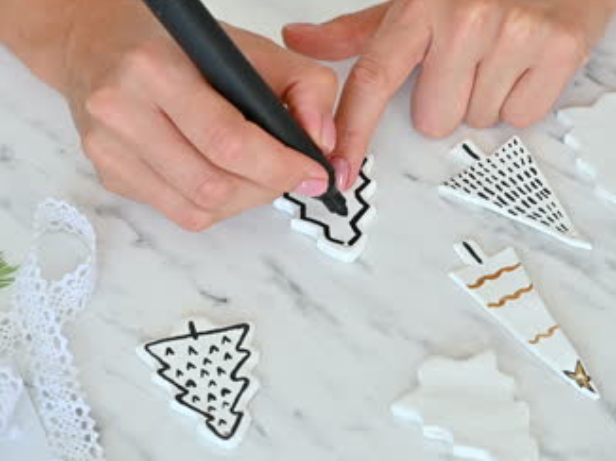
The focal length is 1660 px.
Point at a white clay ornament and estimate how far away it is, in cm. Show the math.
Location: (520, 310)
Edges: (460, 244), (598, 397)
Size in the image = sqrt((598 - 460)**2 + (397 - 244)**2) = 206 px
Physical size ~ 8.5 cm
Depth = focal length * physical size / size in the image = 1660 * 8.5 / 206 = 68.5 cm
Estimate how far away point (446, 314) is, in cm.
68.3
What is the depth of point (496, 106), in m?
0.744
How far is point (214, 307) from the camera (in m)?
0.689
